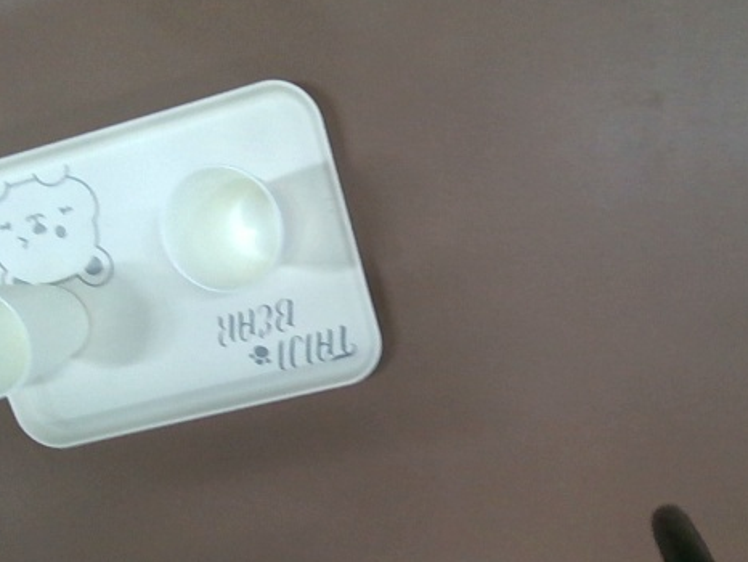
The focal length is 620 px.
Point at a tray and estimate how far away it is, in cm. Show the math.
Pixel: (175, 350)
Endpoints: (115, 126), (198, 416)
Apparent size = √((198 − 115)² + (416 − 126)²) = 302 px
True size ≈ 22.2 cm
Distance from the camera = focal length × true size ÷ apparent size = 620 × 22.2 ÷ 302 = 45.6 cm
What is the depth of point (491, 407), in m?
0.478
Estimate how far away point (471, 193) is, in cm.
44.1
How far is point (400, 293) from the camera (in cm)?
46.2
